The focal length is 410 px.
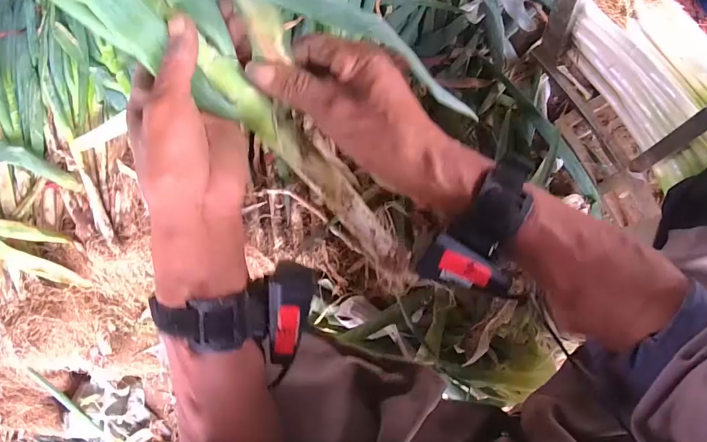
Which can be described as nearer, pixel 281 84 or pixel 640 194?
pixel 281 84

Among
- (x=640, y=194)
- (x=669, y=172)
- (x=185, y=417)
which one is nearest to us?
(x=185, y=417)

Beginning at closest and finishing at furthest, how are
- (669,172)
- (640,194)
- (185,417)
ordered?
(185,417) < (669,172) < (640,194)

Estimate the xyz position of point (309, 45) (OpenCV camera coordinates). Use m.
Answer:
(-0.030, -0.123, 0.264)

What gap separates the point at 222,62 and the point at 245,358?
0.204m

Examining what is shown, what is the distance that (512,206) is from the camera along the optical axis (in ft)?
0.803

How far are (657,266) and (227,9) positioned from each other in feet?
1.143

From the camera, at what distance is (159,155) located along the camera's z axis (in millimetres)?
212

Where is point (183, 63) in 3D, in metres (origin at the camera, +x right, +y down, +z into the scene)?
(-0.103, -0.099, 0.222)

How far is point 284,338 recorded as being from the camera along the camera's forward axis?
0.865 feet

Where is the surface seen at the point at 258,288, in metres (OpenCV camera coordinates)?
(-0.064, 0.044, 0.266)

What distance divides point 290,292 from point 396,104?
137 millimetres

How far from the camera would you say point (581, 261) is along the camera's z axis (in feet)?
0.787

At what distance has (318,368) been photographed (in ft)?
1.208

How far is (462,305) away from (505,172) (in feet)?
1.524

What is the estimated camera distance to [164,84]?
0.216 metres

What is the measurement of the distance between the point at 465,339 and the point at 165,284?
0.532 metres

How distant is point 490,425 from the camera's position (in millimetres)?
395

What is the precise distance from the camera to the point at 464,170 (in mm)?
249

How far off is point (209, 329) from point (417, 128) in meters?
0.179

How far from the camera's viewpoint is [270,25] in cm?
23.6
